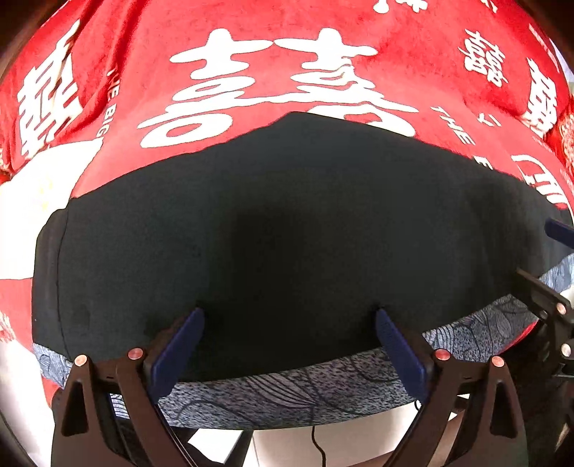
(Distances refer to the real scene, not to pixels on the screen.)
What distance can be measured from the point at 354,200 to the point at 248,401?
128mm

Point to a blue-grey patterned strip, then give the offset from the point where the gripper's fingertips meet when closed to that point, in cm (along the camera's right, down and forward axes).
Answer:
(287, 399), offset (0.0, 4.6, -3.5)

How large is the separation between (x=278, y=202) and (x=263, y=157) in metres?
0.035

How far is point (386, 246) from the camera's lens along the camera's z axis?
11.7 cm

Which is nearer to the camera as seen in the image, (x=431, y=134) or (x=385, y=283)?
(x=385, y=283)

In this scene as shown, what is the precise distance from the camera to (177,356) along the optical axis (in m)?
0.075

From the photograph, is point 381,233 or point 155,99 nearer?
point 381,233

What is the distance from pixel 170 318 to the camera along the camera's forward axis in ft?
0.362

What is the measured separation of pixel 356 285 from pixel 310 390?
0.061 m

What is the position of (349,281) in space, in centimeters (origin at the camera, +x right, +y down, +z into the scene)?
(3.2, 1.9, 11.3)

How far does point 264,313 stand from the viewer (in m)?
0.110

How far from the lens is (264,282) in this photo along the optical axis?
115 millimetres

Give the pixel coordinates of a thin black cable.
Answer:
(323, 458)

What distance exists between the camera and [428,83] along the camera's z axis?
30.5 cm

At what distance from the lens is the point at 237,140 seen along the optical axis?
0.144 meters

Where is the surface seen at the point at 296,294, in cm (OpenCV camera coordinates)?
(0.4, 2.6, 11.2)

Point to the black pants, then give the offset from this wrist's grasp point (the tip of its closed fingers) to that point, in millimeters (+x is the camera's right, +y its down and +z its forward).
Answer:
(287, 216), offset (0, -51, -6)

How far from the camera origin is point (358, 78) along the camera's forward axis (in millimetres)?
271

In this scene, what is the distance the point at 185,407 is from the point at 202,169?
0.153 meters

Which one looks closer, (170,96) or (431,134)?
(431,134)
